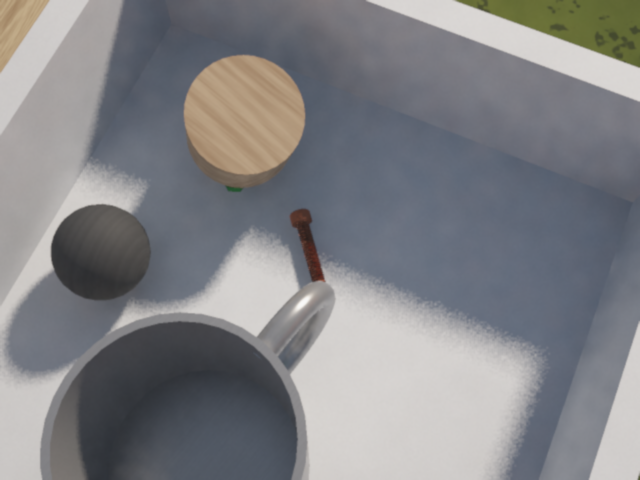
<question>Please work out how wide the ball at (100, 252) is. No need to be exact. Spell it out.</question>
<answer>Four centimetres</answer>
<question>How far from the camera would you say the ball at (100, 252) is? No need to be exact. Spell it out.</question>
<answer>Thirty-two centimetres</answer>
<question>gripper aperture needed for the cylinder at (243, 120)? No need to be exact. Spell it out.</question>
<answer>Five centimetres</answer>
